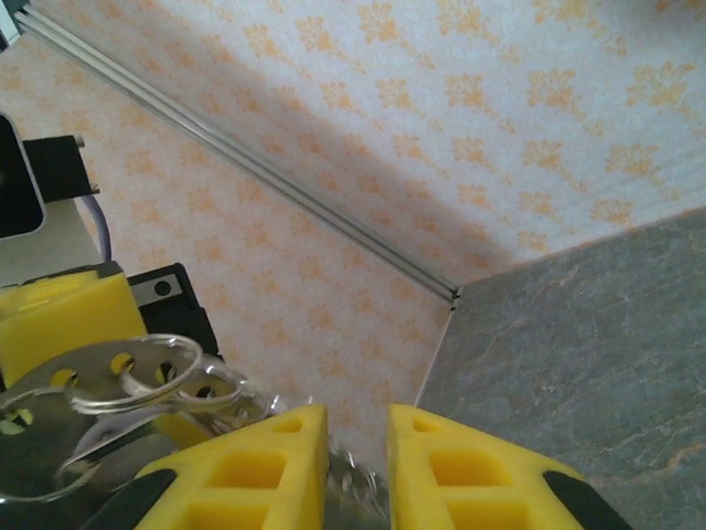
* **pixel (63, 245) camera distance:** 15.9 centimeters
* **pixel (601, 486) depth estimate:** 40.2 centimeters
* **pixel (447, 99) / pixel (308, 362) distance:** 52.3 centimeters
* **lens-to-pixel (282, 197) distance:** 85.5 centimeters
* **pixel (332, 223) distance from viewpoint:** 86.9 centimeters
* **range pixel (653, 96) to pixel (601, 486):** 37.2 centimeters
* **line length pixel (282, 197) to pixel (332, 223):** 11.1 centimeters
